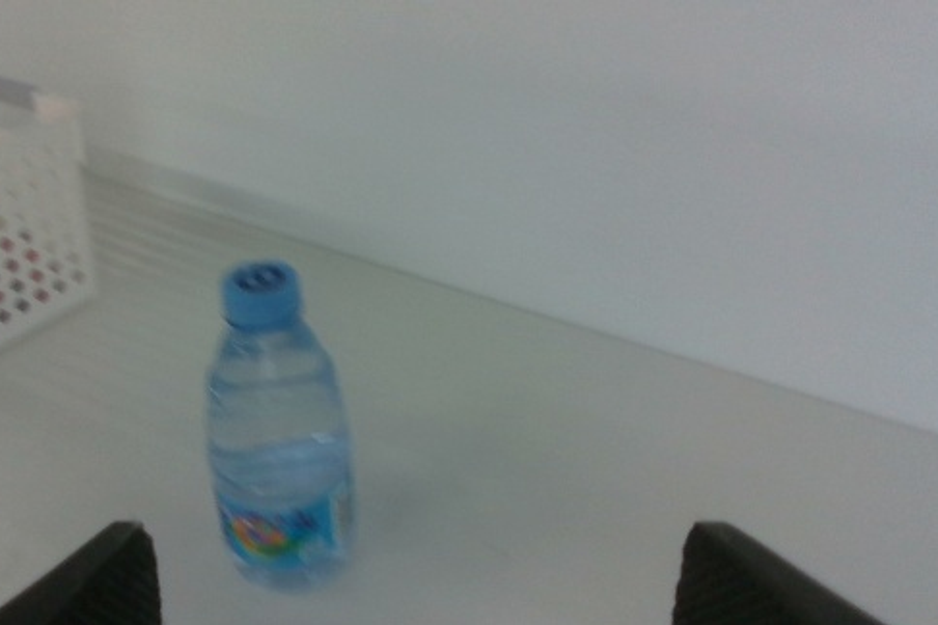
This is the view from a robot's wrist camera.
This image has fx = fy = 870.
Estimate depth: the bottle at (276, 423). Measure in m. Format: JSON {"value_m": 0.359}
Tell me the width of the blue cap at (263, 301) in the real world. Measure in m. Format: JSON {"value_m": 0.030}
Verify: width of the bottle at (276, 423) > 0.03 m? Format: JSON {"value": true}
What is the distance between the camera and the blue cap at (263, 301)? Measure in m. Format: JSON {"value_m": 0.332}
